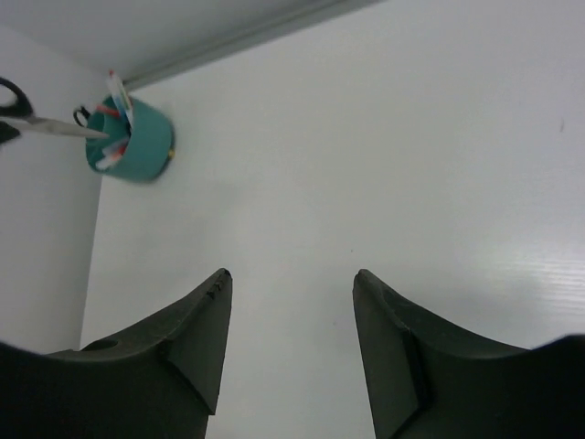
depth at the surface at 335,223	471 mm
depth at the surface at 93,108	854 mm
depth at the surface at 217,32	685 mm
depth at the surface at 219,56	662 mm
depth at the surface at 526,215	359 mm
